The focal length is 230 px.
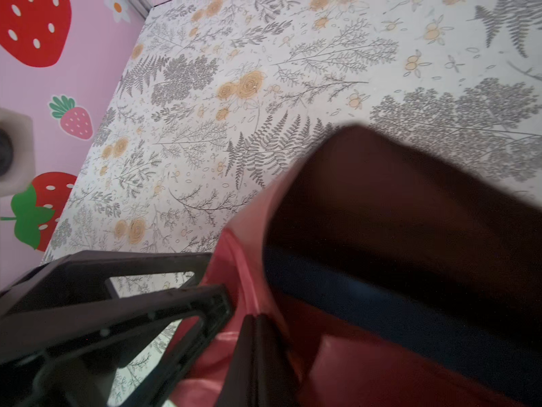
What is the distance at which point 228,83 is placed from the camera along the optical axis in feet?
1.133

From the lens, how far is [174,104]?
15.26 inches

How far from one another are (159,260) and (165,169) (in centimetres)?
25.7

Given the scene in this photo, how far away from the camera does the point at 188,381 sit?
0.333 ft

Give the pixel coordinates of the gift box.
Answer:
(411,324)

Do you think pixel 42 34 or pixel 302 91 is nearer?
pixel 302 91

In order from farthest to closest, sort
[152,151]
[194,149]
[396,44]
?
[152,151] > [194,149] > [396,44]

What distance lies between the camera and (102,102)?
1.727 feet

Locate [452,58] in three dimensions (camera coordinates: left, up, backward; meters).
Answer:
(-0.174, 0.131, -0.226)

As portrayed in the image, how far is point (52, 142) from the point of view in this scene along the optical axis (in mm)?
457

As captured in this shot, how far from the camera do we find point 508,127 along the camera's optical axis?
7.66 inches

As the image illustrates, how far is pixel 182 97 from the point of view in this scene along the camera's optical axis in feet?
1.257

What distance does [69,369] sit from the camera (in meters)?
0.078

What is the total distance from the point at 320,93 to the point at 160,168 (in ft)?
0.853

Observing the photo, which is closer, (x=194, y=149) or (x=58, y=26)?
(x=194, y=149)

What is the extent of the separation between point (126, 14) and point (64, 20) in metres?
0.149

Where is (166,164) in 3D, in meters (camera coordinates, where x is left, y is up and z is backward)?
(0.167, 0.058, -0.352)

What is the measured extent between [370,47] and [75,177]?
0.629 metres
